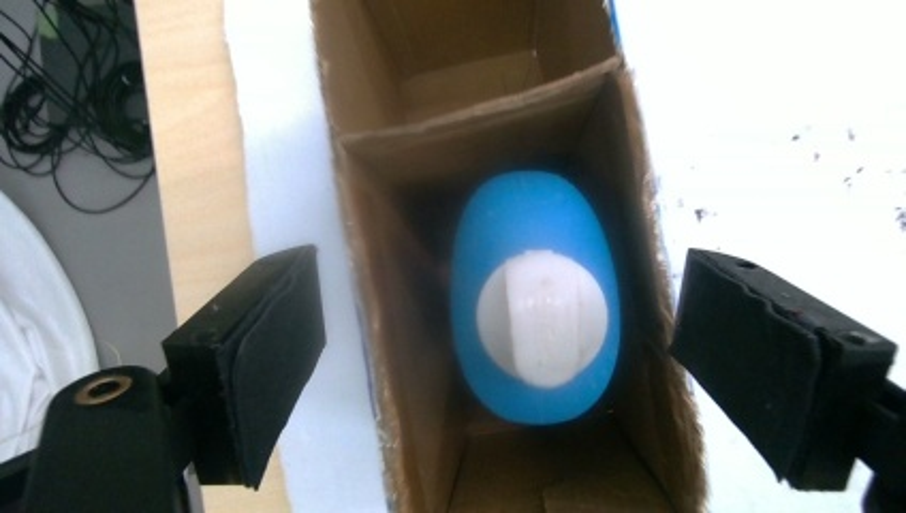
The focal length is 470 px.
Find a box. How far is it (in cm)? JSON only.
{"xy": [477, 86], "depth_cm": 31.7}
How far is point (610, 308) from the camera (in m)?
0.135
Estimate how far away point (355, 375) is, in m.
0.322
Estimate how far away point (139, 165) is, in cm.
110.3
